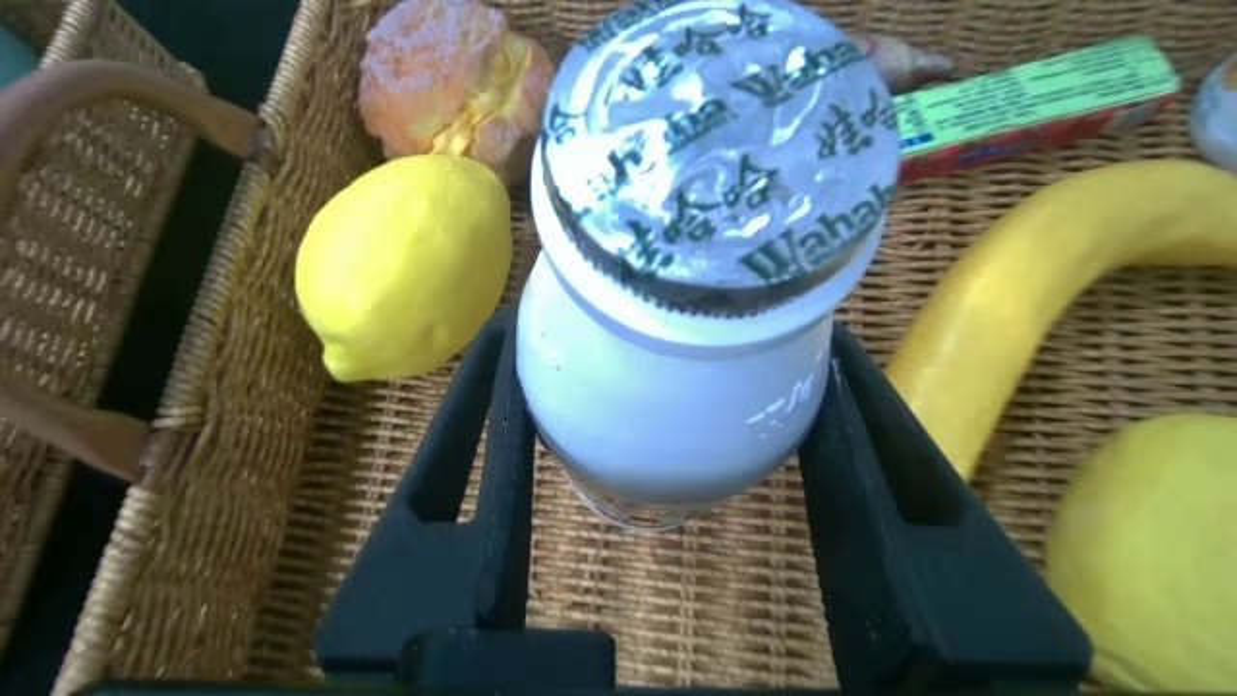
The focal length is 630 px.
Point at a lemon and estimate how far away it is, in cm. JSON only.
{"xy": [402, 261], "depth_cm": 19.3}
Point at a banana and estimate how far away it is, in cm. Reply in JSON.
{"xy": [1025, 289], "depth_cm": 19.4}
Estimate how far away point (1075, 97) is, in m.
0.229
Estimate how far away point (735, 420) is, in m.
0.093
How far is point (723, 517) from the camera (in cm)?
21.6
